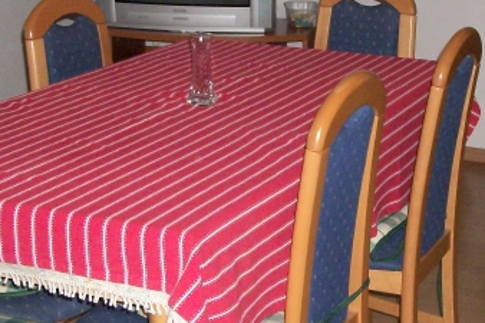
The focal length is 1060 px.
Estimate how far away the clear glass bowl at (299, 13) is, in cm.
466.4
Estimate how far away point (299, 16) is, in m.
4.61
